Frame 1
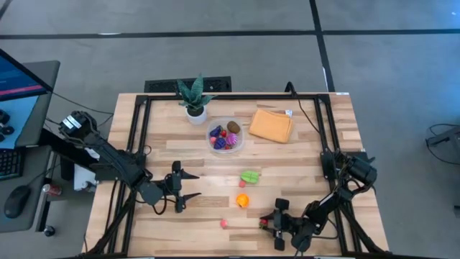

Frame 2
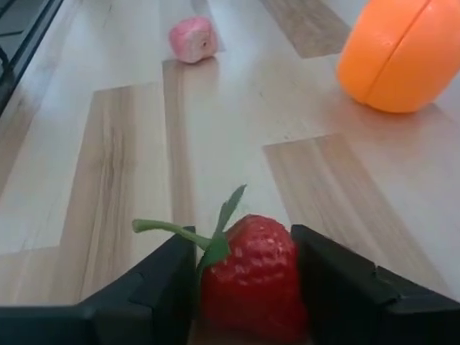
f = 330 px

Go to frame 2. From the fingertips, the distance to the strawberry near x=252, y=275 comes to 27 mm.
